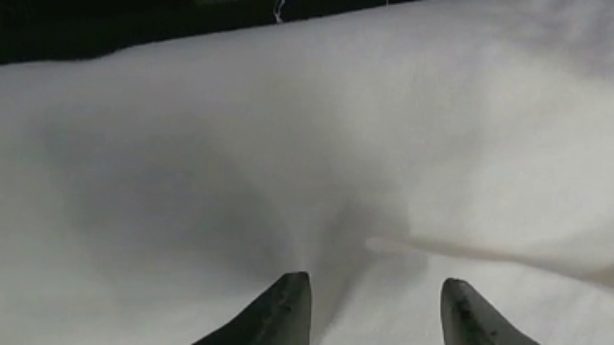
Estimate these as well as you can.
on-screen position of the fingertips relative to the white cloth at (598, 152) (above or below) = Below.
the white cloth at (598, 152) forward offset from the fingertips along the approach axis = 0.045 m.
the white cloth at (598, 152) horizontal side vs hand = Right.
